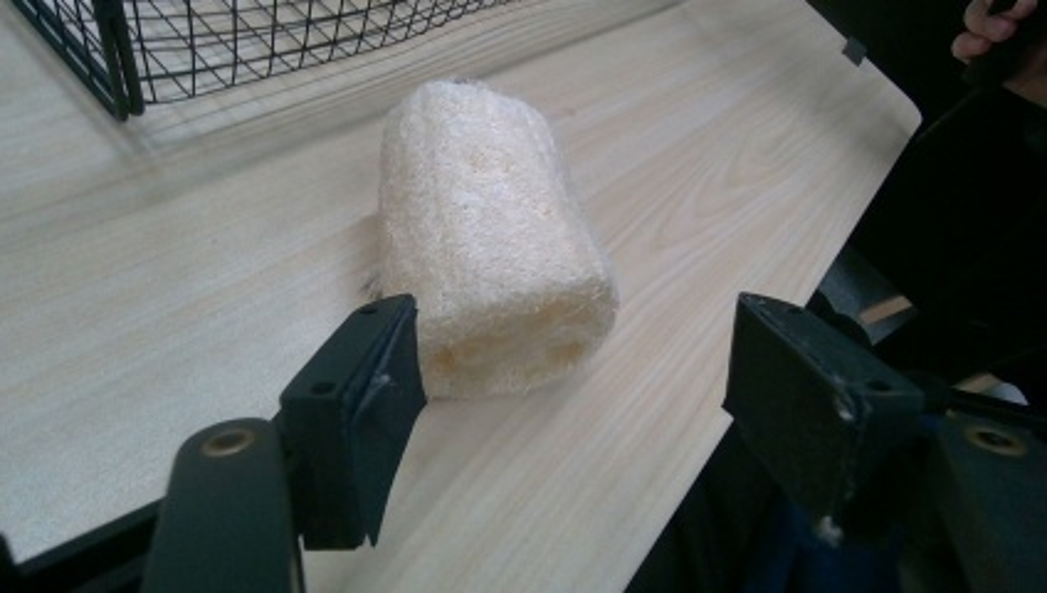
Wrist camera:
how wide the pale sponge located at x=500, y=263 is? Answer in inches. Around 2.1 in, I'd say.
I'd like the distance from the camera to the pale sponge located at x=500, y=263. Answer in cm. Approximately 12.4 cm.
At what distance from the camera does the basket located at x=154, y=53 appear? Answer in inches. Maybe 7.2 in.
